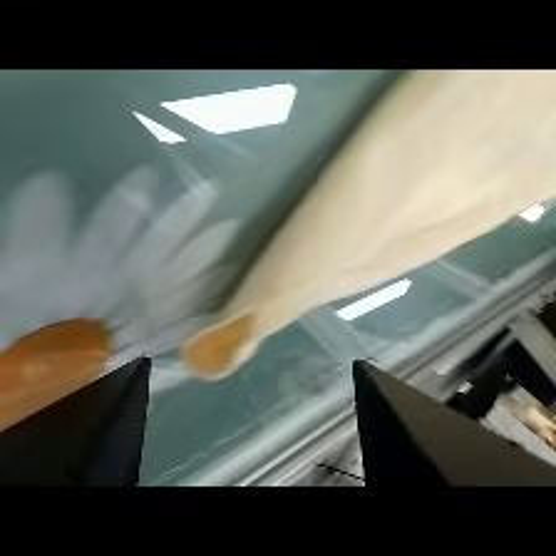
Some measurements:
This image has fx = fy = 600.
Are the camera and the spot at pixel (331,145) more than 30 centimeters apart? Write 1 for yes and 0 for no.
0
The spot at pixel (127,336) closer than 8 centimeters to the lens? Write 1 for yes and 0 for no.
0
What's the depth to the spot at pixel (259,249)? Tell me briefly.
I'd estimate 19 centimeters.
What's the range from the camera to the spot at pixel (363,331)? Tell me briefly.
Around 31 centimeters.
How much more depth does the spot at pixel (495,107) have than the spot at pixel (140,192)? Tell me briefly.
Just about 9 centimeters.
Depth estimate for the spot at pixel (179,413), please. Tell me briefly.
Around 23 centimeters.
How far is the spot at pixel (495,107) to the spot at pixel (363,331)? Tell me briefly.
Roughly 13 centimeters in a straight line.
